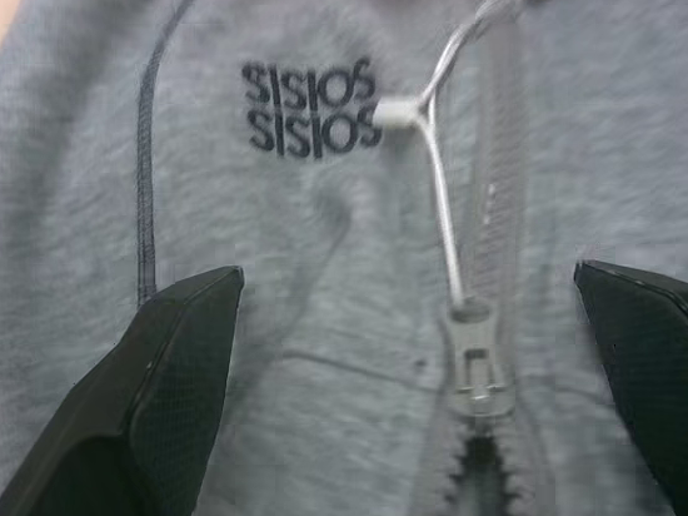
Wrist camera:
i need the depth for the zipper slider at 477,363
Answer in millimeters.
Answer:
96 mm.
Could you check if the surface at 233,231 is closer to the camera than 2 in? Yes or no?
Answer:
No.
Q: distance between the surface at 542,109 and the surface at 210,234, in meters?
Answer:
0.088 m.
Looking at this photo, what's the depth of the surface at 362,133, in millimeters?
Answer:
126 mm.
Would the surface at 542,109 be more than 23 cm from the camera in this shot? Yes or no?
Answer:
No.
